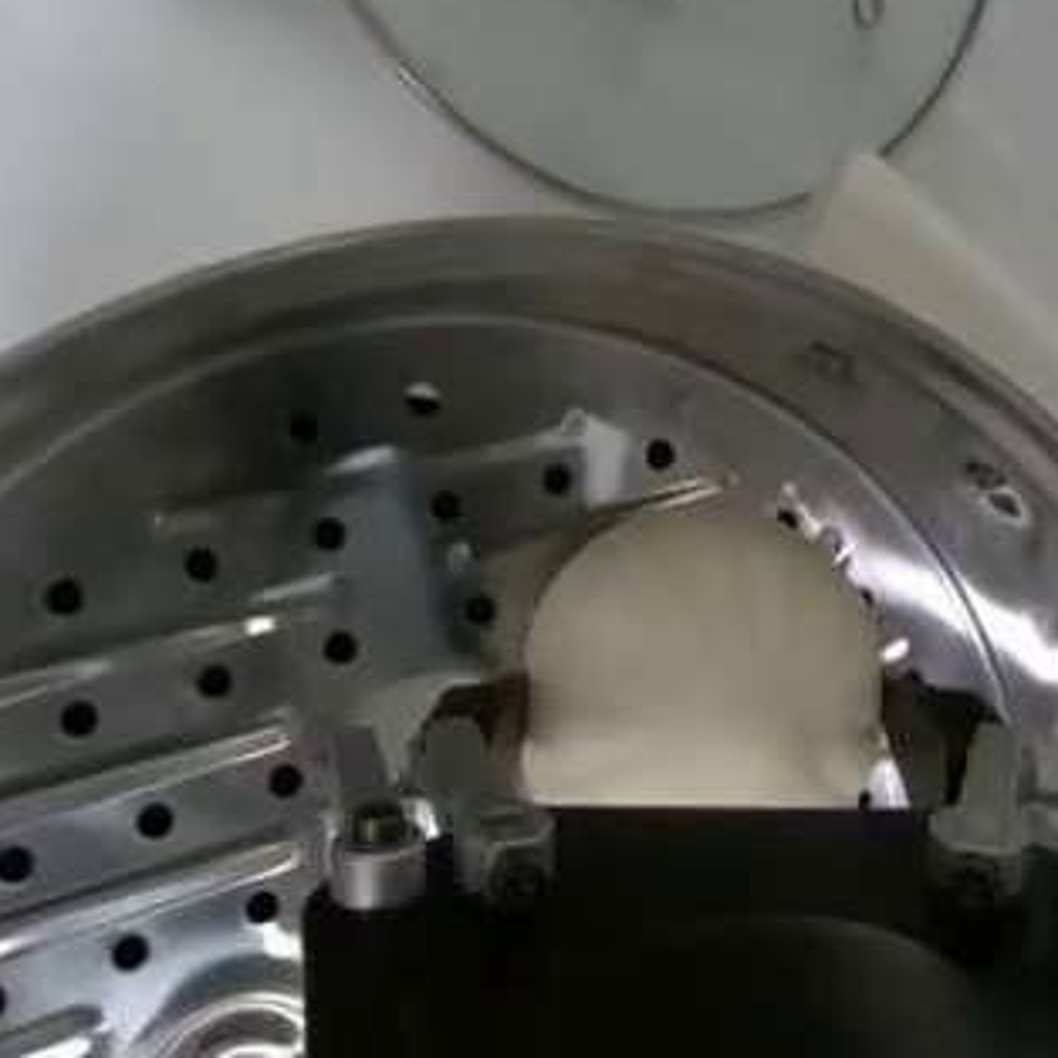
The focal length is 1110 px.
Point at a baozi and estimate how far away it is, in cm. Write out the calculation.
Location: (694, 667)
Edge pixels: (525, 652), (880, 652)
Span in pixels = 880 - 525 = 355 px
Real span ≈ 7.4 cm
Depth = focal length · real span / span in pixels = 1110 · 7.4 / 355 = 23.1 cm
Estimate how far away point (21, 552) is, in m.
0.202
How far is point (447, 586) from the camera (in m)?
0.232
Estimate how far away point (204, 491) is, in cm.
21.6
